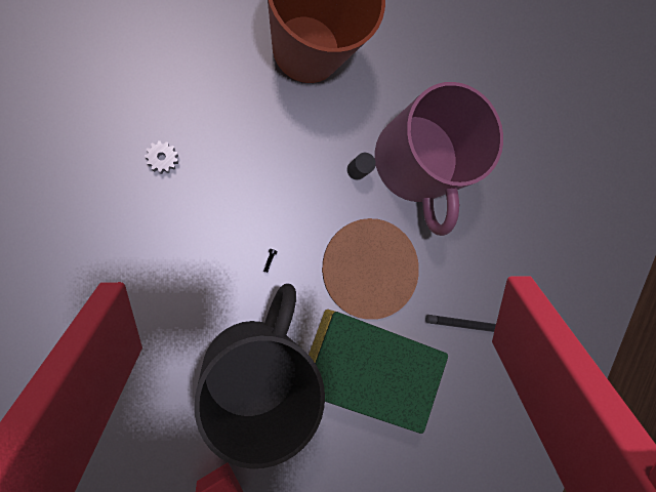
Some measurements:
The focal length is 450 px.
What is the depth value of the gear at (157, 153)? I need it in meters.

~0.37 m

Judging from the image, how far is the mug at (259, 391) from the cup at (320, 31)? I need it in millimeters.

~330 mm

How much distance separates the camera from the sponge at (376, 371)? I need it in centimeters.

~37 cm

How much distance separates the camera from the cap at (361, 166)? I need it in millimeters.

~394 mm

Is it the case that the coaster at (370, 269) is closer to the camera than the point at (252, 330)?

No

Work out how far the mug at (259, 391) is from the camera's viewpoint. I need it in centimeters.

~38 cm

